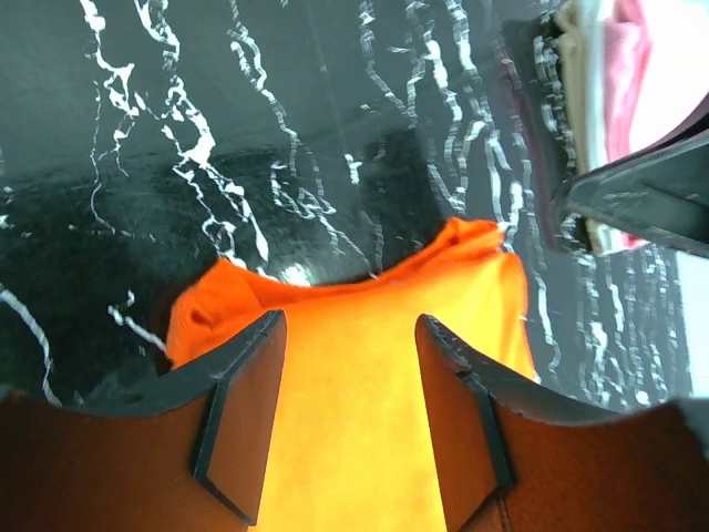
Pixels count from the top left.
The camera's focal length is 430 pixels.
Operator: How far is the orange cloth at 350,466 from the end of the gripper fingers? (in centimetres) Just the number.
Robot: 8.1
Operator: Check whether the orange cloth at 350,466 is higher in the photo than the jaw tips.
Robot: no
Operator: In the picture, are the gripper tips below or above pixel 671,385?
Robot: above
